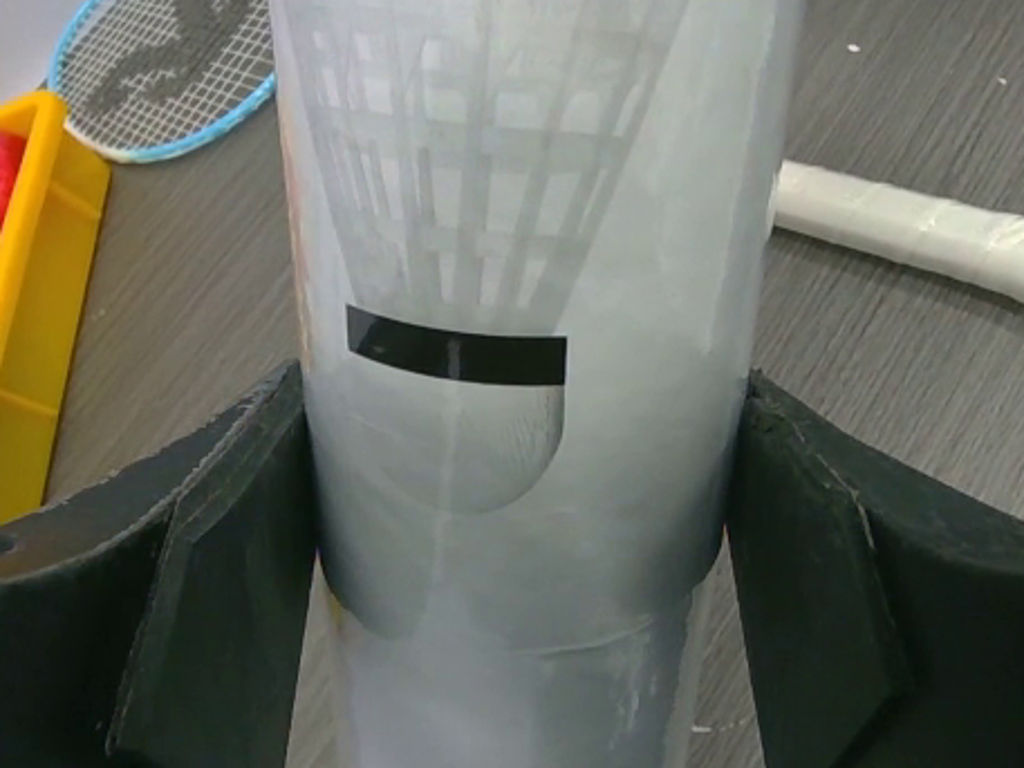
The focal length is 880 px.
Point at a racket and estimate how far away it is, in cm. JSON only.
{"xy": [1018, 258], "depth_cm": 29.0}
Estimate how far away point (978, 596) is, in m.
0.06
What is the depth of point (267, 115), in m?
0.51
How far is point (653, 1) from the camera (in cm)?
8.3
